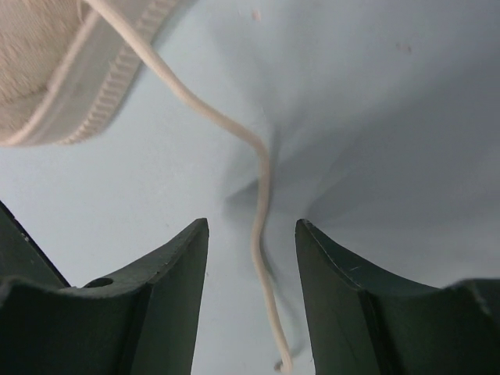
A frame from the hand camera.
[INFO] side shift to align with the shoe at [68, 69]: left: 7 centimetres
[INFO] gripper approach distance the shoe at [68, 69]: 3 centimetres
